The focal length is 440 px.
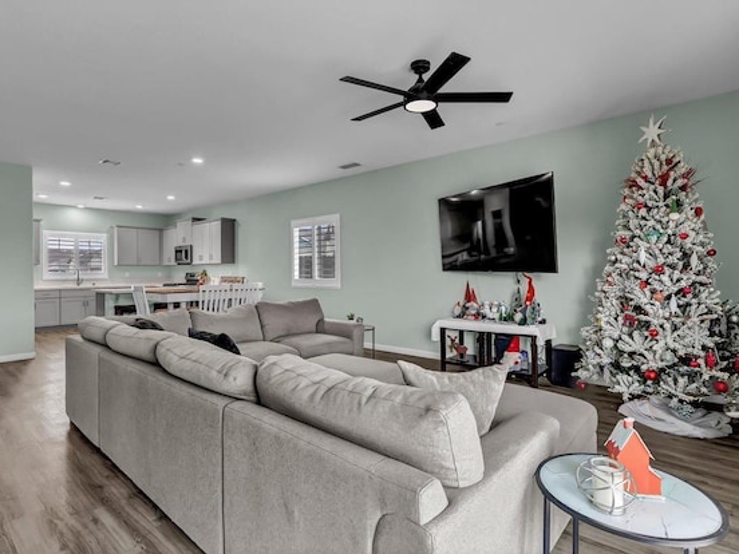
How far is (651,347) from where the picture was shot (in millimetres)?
3371

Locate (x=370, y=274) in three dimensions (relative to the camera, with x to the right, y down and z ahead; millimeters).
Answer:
(4, -30, 6320)

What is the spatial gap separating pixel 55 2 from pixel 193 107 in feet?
4.86

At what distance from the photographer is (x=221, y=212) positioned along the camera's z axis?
900 centimetres

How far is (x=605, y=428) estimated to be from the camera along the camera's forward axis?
10.8 feet

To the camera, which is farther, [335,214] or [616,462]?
[335,214]

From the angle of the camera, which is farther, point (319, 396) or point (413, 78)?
point (413, 78)

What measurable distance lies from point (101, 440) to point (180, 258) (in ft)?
24.5

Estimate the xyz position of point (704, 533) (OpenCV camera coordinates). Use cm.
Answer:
(85, 65, 114)

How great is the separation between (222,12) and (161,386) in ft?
6.62

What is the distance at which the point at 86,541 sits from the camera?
1876mm

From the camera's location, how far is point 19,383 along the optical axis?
442 cm

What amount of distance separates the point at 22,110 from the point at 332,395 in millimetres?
4127

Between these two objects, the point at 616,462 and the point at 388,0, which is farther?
the point at 388,0

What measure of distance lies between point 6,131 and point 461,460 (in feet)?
17.3

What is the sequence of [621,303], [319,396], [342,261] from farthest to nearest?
1. [342,261]
2. [621,303]
3. [319,396]

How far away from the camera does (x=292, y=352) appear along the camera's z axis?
3800 mm

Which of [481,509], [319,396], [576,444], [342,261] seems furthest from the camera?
[342,261]

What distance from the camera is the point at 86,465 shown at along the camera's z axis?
259 centimetres

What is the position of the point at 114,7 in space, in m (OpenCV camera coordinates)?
(-1.38, -1.46, 2.31)

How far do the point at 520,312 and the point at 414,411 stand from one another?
371 centimetres

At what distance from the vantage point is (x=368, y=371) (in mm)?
2893

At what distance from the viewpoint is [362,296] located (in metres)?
6.44
